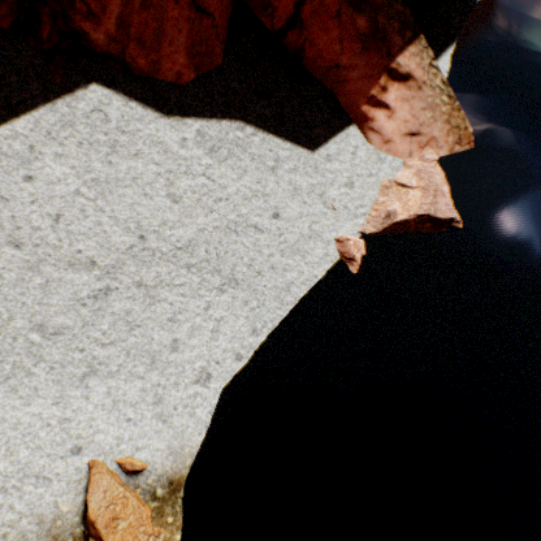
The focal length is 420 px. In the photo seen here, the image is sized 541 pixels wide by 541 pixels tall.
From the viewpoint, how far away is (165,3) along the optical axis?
8.64 m

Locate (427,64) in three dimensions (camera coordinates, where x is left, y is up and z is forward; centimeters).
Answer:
(-425, 573, 1216)

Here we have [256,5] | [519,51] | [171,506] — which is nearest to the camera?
[171,506]

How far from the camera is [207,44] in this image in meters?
9.35

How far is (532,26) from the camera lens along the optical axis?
1683cm

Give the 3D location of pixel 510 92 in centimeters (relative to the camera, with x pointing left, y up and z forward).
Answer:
(-758, 571, 1438)

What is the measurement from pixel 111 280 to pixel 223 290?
2192 mm

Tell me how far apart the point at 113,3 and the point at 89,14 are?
1.78 ft

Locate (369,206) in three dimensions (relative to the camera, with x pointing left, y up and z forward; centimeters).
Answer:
(-239, 160, 1069)

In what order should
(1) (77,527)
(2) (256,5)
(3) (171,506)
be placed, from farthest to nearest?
1. (2) (256,5)
2. (3) (171,506)
3. (1) (77,527)

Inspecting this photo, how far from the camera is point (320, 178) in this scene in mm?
10229

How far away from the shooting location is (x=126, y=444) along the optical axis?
6622 mm

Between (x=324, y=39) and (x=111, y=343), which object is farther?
(x=324, y=39)

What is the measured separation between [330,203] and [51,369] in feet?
23.0

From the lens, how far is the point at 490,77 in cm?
1465

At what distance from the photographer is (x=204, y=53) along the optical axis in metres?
9.32

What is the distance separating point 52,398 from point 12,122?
507cm

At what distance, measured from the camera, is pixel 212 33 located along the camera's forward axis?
9423 millimetres

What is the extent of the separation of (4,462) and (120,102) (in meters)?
6.84

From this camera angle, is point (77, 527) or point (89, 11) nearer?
point (77, 527)

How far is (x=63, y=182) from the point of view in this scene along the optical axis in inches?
291

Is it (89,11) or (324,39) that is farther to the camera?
(324,39)

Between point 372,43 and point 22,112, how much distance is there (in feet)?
29.0
